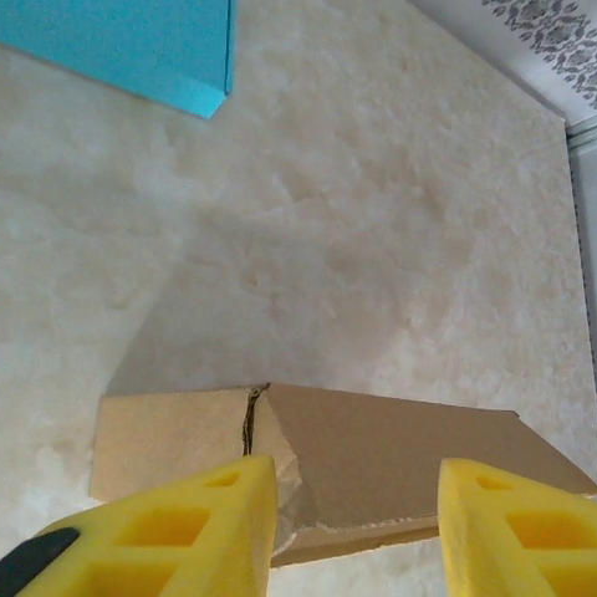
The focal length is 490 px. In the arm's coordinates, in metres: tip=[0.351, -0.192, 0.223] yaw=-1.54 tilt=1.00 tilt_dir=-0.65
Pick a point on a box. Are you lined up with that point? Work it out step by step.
Box: pixel (387, 454)
Going straight down, the gripper lands at: (59, 447)
Error right in the image ≈ 0.053 m
Error up in the image ≈ 0.002 m
Image right, in the arm's axes = (cos(yaw), sin(yaw)) = (cos(-1.54), sin(-1.54)) = (0.031, -1.000)
Image up, in the arm's axes = (-sin(yaw), cos(yaw)) = (1.000, 0.031)
Move = error right × image right + error up × image up = 0.053 × (0.031, -1.000) + 0.002 × (1.000, 0.031) = (0.004, -0.053) m
Target = tip + move = (0.351, -0.192) + (0.004, -0.053) = (0.355, -0.245) m
Distance to move = √(0.004² + (-0.053)²) = 0.053 m
Lined up (within 0.02 m)? 0.053 ≥ 0.02, so no
